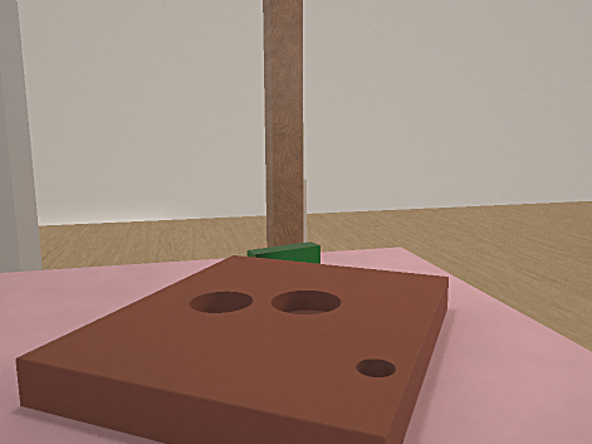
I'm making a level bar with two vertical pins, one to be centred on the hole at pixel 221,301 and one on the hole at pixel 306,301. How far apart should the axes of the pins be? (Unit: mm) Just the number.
53

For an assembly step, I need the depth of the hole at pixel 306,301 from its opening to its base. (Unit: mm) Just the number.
14

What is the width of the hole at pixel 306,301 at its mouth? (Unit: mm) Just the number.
44

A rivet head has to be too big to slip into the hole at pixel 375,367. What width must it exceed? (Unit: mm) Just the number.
18

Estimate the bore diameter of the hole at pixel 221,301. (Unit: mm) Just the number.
39

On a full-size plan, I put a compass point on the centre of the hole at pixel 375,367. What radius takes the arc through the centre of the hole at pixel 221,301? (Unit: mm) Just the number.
123

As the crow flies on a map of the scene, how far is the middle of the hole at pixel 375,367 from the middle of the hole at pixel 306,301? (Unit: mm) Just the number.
94

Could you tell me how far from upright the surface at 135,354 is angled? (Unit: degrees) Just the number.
90

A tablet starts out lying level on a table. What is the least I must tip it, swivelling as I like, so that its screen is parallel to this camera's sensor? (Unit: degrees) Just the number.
79

